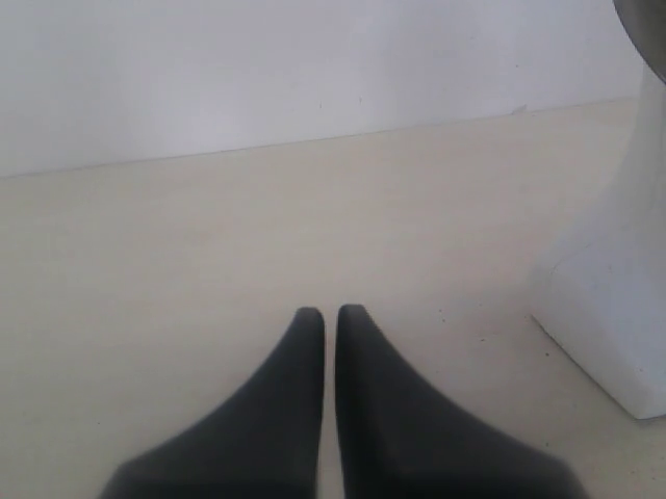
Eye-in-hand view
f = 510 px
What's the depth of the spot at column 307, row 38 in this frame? The camera is 60 cm from the spot at column 307, row 38.
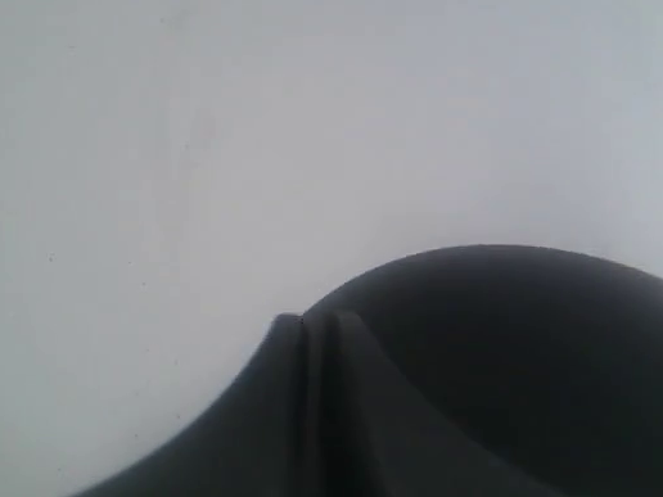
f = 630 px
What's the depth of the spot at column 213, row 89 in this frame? The camera is 56 cm from the spot at column 213, row 89.
